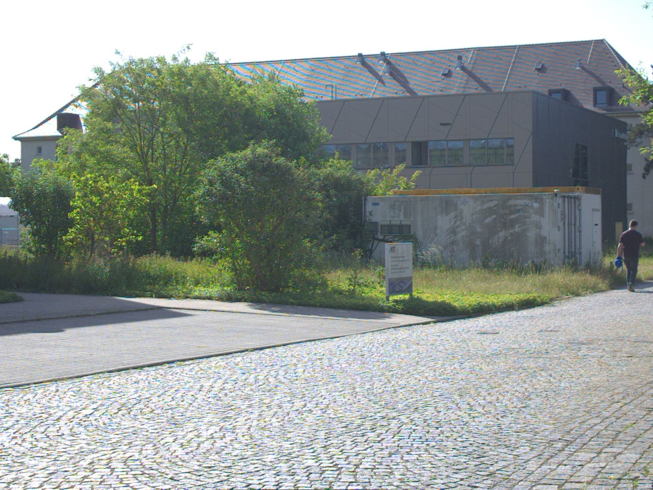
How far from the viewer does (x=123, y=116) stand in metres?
43.4

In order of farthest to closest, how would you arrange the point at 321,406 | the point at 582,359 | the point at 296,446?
1. the point at 582,359
2. the point at 321,406
3. the point at 296,446

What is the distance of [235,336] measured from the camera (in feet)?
64.7

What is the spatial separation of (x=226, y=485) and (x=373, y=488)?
0.88 metres

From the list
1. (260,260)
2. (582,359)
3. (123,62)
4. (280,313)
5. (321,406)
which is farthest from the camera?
(123,62)

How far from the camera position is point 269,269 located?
2822 cm

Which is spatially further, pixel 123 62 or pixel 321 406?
pixel 123 62

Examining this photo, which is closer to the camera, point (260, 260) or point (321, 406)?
point (321, 406)

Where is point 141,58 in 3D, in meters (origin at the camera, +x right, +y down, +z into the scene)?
(-5.90, -5.90, 44.39)

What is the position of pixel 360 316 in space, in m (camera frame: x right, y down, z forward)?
(0.59, 1.23, 24.28)

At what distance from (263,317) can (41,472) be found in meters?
14.8

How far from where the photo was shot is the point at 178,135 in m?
42.4

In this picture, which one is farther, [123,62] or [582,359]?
[123,62]

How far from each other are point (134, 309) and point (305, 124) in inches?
907

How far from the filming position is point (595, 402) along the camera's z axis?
12.4 m

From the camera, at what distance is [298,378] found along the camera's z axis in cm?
1408

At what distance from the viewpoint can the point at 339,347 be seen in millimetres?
18001

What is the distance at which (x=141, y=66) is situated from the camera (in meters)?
43.1

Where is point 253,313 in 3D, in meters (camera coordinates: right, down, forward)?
(-1.26, 1.17, 24.08)

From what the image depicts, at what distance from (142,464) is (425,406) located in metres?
3.70

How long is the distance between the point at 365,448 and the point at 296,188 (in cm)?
1860

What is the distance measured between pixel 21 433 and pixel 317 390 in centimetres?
361

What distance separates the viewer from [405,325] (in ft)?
74.9
